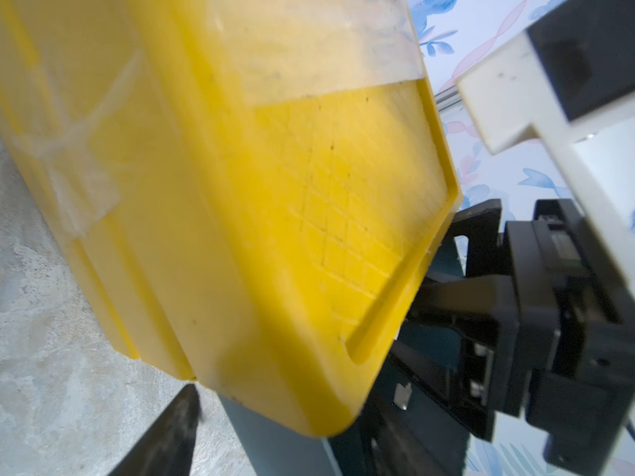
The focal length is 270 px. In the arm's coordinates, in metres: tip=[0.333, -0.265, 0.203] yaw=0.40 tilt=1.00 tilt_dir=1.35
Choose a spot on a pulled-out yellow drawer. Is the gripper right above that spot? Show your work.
Pulled-out yellow drawer: pixel (225, 142)
Spot straight below the gripper: (131, 353)
Offset right in the picture ≈ -0.050 m (as if seen from straight overhead; perspective puts the point's pixel right of the landing spot)
Offset up in the picture ≈ 0.051 m
Picture right, in the arm's axes = (cos(yaw), sin(yaw)) = (cos(0.40), sin(0.40)) = (0.921, 0.389)
Picture up, in the arm's axes = (-sin(yaw), cos(yaw)) = (-0.389, 0.921)
Move = offset right * picture right + offset up * picture up = -0.050 * (0.921, 0.389) + 0.051 * (-0.389, 0.921) = (-0.066, 0.028) m
Target = tip + move = (0.333, -0.265) + (-0.066, 0.028) = (0.267, -0.237) m
Distance to move = sqrt((-0.066)^2 + 0.028^2) = 0.072 m
Lined up (within 0.02 m)? 0.072 >= 0.02, so no
